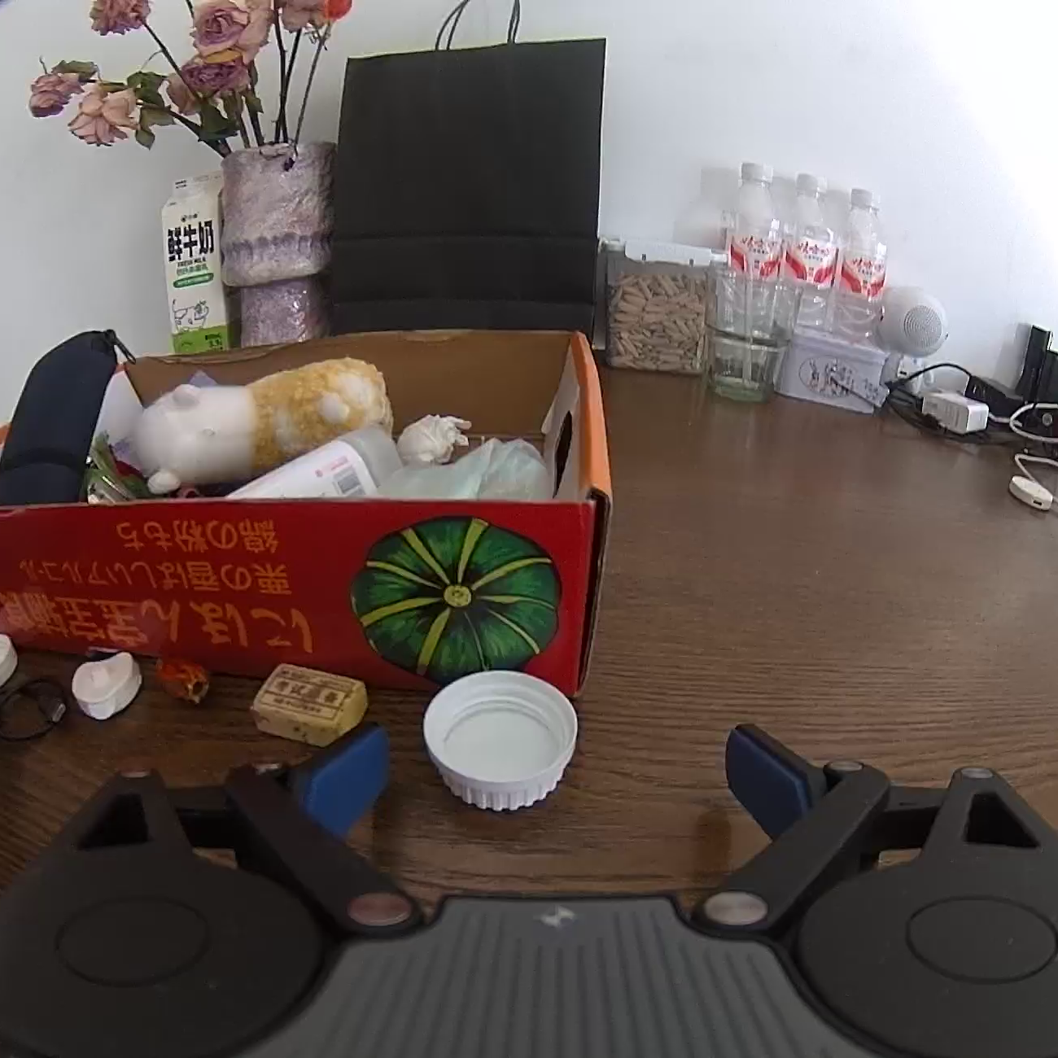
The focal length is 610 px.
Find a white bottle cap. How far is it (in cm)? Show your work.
Position in the image: (498, 732)
Endpoints: (425, 741), (574, 741)
Apparent span = 574 - 425 = 149 px
True span ≈ 4.0 cm
Depth = focal length · true span / apparent span = 610 · 4.0 / 149 = 16.4 cm
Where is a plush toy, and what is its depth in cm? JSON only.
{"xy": [203, 435], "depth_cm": 24.7}
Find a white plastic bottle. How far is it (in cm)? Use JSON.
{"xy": [810, 247], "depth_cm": 51.4}
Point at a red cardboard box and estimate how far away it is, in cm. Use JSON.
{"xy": [389, 592], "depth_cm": 16.6}
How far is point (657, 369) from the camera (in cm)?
55.1
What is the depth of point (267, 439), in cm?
26.7
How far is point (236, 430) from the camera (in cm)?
26.0
